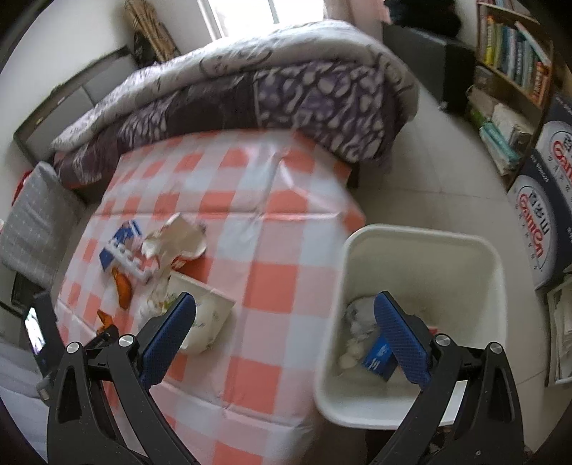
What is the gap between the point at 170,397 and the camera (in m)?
0.18

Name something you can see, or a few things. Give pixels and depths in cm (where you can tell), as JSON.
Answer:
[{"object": "white bin", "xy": [422, 250], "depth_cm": 24.4}, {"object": "purple quilt", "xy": [268, 97], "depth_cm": 40.3}, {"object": "blue box", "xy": [379, 358], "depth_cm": 34.2}, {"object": "bookshelf", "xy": [511, 64]}]

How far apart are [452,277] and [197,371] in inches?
14.36

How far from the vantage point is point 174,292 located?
21.8 centimetres

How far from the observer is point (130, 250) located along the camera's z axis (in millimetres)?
299

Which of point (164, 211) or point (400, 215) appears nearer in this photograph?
point (164, 211)

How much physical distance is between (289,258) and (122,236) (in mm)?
308

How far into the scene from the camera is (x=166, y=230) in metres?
0.25

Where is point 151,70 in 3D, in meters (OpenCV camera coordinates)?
(-1.191, -1.449, 1.263)

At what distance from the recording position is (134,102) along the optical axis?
1.774ft

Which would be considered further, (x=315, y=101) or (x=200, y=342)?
(x=315, y=101)

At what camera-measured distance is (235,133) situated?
0.44m

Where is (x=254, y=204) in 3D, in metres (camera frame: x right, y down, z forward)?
(-0.046, -0.042, 0.309)

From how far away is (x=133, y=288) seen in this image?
0.913ft

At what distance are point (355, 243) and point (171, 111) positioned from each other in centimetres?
55.6

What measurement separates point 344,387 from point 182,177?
0.50 metres

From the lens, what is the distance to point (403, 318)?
84 mm

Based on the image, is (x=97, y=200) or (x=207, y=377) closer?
(x=207, y=377)
